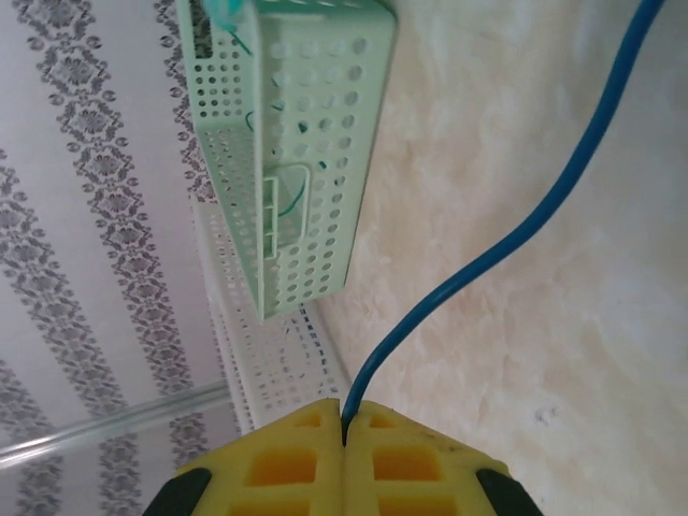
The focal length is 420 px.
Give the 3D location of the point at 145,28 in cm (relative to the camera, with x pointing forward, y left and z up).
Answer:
(47.6, 22.6, 26.6)

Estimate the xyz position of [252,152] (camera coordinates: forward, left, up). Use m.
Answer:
(0.525, 0.115, 0.137)

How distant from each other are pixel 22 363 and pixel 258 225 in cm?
68.8

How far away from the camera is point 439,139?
0.710 ft

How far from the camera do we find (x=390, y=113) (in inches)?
10.00

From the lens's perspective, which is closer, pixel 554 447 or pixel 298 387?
pixel 554 447

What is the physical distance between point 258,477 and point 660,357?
132mm

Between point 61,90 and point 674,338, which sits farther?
point 61,90

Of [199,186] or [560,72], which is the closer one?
[560,72]

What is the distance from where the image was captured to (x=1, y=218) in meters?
0.55

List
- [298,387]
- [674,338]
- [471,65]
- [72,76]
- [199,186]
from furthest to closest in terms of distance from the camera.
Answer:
[199,186] → [72,76] → [298,387] → [471,65] → [674,338]

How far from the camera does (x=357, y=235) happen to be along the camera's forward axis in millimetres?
340

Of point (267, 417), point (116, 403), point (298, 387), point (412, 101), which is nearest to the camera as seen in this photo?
point (412, 101)

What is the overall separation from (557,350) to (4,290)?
0.73 metres

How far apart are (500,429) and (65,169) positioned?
0.58 meters

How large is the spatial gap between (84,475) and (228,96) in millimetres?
772

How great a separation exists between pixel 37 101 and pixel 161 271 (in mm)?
303

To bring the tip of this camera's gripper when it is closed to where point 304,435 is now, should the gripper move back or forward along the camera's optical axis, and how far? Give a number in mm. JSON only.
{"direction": "back", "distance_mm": 19}

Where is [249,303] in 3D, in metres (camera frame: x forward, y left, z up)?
(0.437, 0.097, -0.042)

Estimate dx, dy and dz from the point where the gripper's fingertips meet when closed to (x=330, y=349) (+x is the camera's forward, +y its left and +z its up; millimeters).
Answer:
(354, 15, -57)

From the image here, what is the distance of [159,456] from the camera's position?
0.85 m

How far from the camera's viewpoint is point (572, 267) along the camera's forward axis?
158 millimetres

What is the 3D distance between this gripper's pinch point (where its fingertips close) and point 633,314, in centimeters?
10.8

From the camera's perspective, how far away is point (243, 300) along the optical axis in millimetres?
435

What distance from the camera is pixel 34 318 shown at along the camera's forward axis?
2.181ft

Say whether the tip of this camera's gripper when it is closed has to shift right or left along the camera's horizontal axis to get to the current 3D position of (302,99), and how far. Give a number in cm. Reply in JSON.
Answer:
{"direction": "left", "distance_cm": 2.3}

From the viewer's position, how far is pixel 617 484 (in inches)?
6.26
